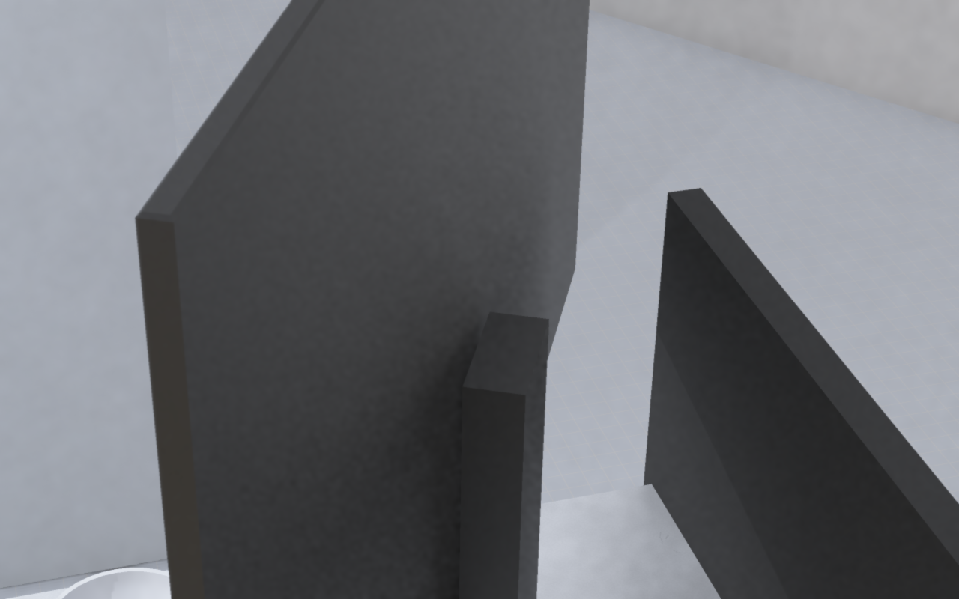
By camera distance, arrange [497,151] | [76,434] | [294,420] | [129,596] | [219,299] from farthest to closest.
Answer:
[76,434] → [129,596] → [497,151] → [294,420] → [219,299]

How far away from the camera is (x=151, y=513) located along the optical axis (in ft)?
6.87

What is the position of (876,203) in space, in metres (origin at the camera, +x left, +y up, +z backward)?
(-0.616, 0.149, -2.876)

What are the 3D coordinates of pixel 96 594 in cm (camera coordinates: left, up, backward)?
(20.9, -16.2, -101.5)

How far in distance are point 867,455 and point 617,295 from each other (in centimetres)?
180.5

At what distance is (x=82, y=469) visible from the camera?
203.6cm

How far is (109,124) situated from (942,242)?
4.672 feet

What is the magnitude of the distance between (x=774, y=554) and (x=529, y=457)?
0.25 meters

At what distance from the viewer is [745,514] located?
3.230 ft

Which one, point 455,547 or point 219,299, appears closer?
point 219,299

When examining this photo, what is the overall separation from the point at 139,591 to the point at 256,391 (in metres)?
0.61

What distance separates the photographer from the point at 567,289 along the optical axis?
105.4cm

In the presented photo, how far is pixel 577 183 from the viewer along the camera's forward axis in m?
1.04

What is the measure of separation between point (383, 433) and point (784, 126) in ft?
8.47

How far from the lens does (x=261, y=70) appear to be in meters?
0.42

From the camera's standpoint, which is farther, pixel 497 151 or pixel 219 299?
pixel 497 151

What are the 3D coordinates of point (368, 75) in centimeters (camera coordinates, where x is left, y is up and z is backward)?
(3.1, 6.2, -50.9)

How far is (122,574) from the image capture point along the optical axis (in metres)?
1.02

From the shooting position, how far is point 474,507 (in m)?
0.75

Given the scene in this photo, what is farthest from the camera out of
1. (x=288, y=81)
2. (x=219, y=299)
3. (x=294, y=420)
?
(x=294, y=420)

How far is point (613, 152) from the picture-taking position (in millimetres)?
3002

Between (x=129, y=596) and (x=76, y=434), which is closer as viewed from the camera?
(x=129, y=596)

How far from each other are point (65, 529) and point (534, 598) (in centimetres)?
133.4
